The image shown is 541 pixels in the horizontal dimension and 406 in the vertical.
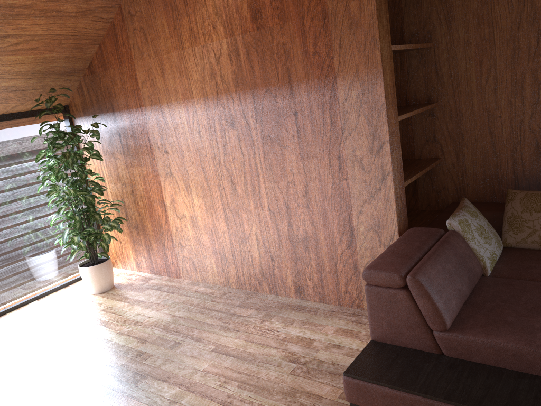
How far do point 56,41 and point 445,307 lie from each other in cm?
313

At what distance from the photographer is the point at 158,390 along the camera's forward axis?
2.44 metres

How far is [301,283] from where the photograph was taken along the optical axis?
3170 millimetres

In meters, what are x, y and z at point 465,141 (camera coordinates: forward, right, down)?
(3.10, 1.24, -0.42)

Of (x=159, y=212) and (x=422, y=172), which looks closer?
(x=422, y=172)

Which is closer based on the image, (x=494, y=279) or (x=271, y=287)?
(x=494, y=279)

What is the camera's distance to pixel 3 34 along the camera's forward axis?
303cm

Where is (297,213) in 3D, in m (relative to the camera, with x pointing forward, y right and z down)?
(3.02, 0.12, 0.05)

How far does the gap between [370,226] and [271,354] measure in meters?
0.92

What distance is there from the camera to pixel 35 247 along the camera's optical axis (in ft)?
13.1

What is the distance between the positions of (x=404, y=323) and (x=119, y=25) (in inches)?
114

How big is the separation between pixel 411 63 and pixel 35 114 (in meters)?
3.06

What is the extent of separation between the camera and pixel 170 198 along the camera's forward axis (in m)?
3.72

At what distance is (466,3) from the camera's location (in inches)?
113

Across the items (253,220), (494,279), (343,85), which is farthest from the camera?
(253,220)

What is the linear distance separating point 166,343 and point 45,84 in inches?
91.2

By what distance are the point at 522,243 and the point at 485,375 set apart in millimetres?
1075

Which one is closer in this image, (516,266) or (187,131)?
(516,266)

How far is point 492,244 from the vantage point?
2545mm

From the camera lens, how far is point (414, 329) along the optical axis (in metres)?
2.10

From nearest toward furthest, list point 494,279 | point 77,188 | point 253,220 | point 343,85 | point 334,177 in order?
1. point 494,279
2. point 343,85
3. point 334,177
4. point 253,220
5. point 77,188

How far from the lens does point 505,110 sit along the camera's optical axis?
9.53 feet

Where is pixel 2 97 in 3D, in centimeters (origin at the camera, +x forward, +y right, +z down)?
(357, -210, -83)
